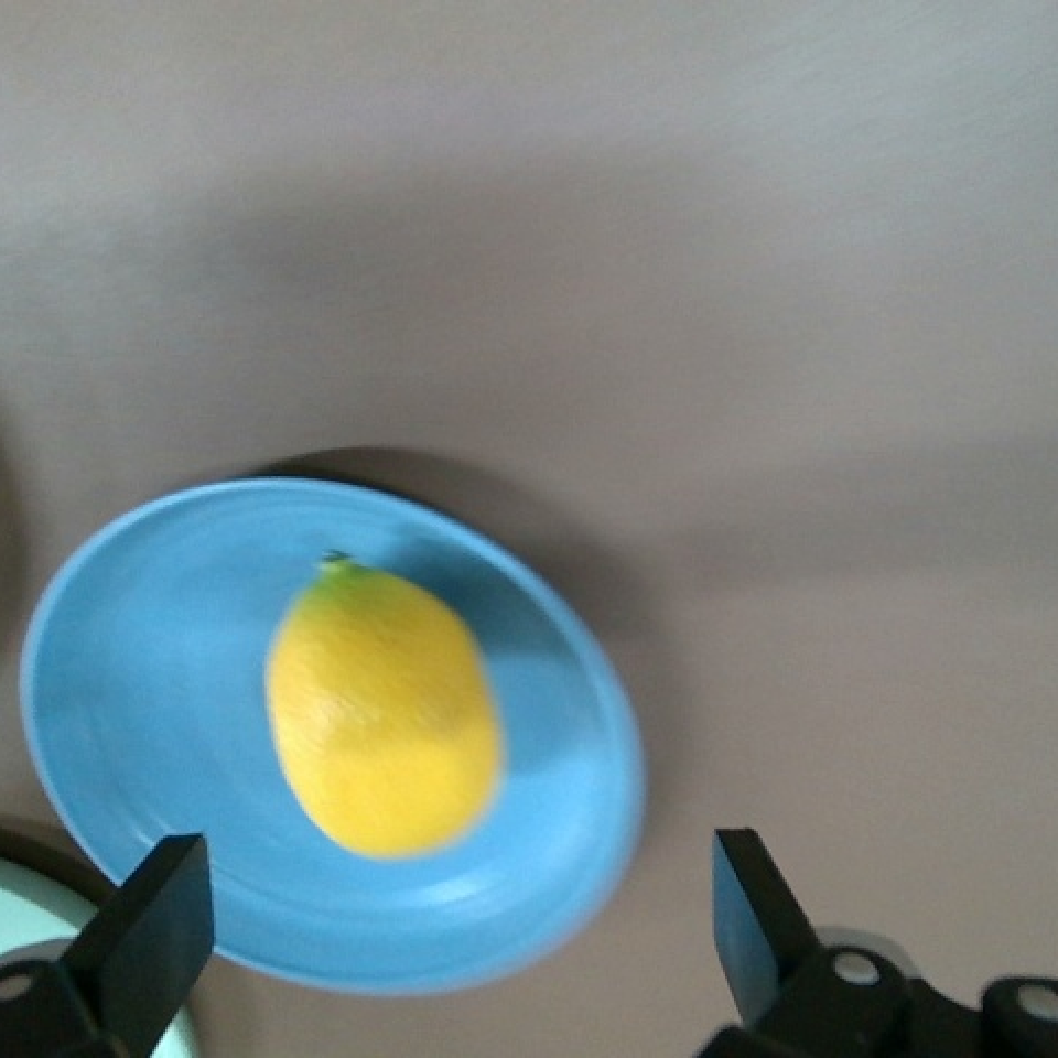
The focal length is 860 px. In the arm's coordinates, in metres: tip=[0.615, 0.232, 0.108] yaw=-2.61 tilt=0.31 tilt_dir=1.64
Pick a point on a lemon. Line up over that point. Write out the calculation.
Lemon: pixel (386, 726)
Going straight down, the gripper lands at: (533, 587)
Gap right in the image ≈ -0.031 m
Gap up in the image ≈ -0.014 m
Image right, in the arm's axes = (cos(yaw), sin(yaw)) = (cos(-2.61), sin(-2.61)) = (-0.862, -0.507)
Image up, in the arm's axes = (-sin(yaw), cos(yaw)) = (0.507, -0.862)
Move = gap right · image right + gap up · image up = -0.031 · (-0.862, -0.507) + (-0.014) · (0.507, -0.862) = (0.020, 0.028) m
Goal = tip + move = (0.615, 0.232) + (0.020, 0.028) = (0.635, 0.260) m
Distance to move = √(0.020² + 0.028²) = 0.034 m
Lined up to begin with (within 0.02 m)? 0.034 ≥ 0.02, so no
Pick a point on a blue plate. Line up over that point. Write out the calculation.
Blue plate: pixel (155, 622)
Going straight down, the gripper lands at: (533, 587)
Gap right in the image ≈ -0.129 m
Gap up in the image ≈ -0.019 m
Image right, in the arm's axes = (cos(yaw), sin(yaw)) = (cos(-2.61), sin(-2.61)) = (-0.862, -0.507)
Image up, in the arm's axes = (-sin(yaw), cos(yaw)) = (0.507, -0.862)
Move = gap right · image right + gap up · image up = -0.129 · (-0.862, -0.507) + (-0.019) · (0.507, -0.862) = (0.102, 0.082) m
Goal = tip + move = (0.615, 0.232) + (0.102, 0.082) = (0.717, 0.314) m
Distance to move = √(0.102² + 0.082²) = 0.131 m
Lined up to begin with (within 0.02 m)? 0.131 ≥ 0.02, so no
